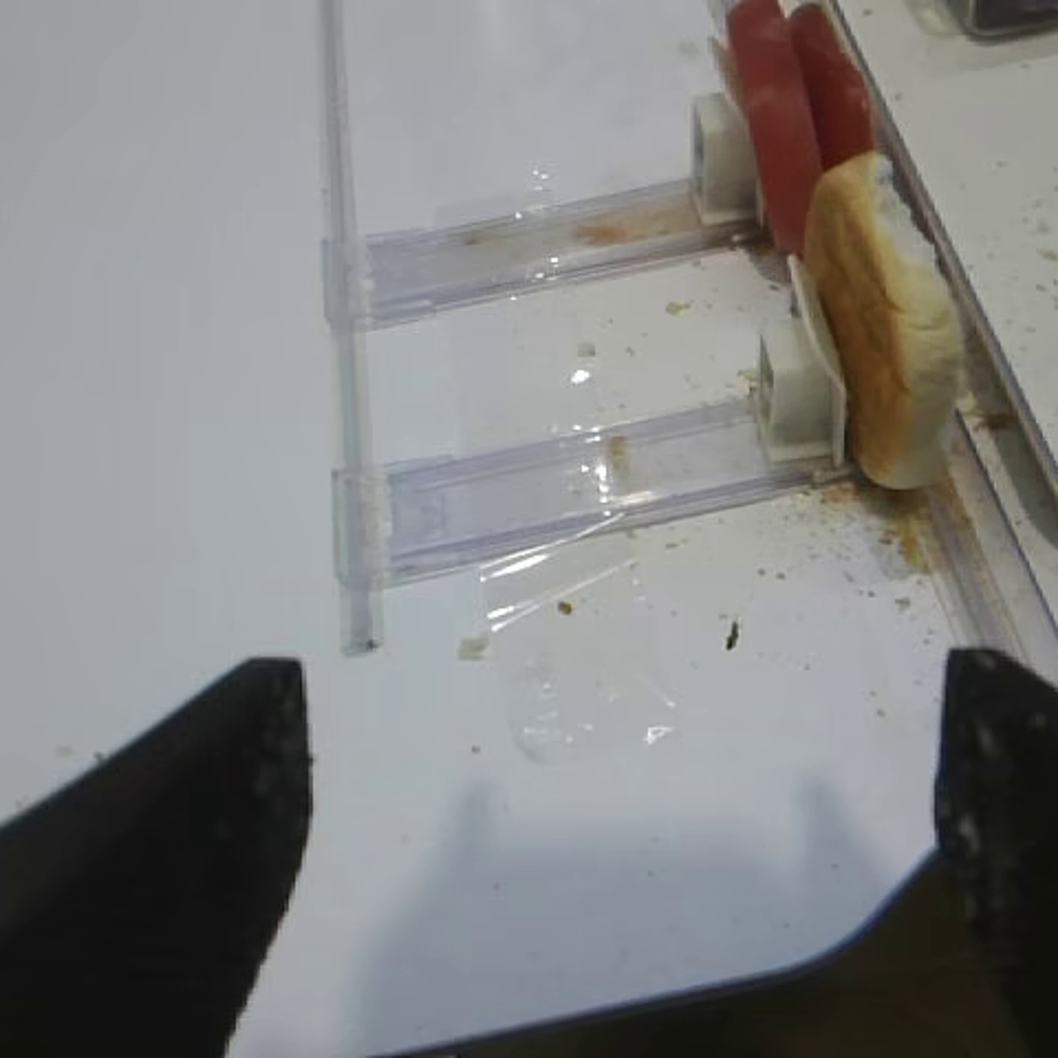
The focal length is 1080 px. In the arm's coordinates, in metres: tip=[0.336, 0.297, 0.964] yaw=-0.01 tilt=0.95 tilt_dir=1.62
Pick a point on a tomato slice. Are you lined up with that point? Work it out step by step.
Tomato slice: at (776, 109)
Going straight down, the gripper lands at: (676, 964)
Offset right in the picture ~ 0.041 m
Offset up in the picture ~ 0.217 m
Picture right, in the arm's axes = (cos(yaw), sin(yaw)) = (cos(-0.01), sin(-0.01)) = (1.000, -0.010)
Picture up, in the arm's axes = (-sin(yaw), cos(yaw)) = (0.010, 1.000)
Move = offset right * picture right + offset up * picture up = 0.041 * (1.000, -0.010) + 0.217 * (0.010, 1.000) = (0.043, 0.217) m
New position = tip + move = (0.336, 0.297) + (0.043, 0.217) = (0.379, 0.514) m
Length of the move = sqrt(0.043**2 + 0.217**2) = 0.221 m
Lined up (within 0.02 m)? 0.221 >= 0.02, so no
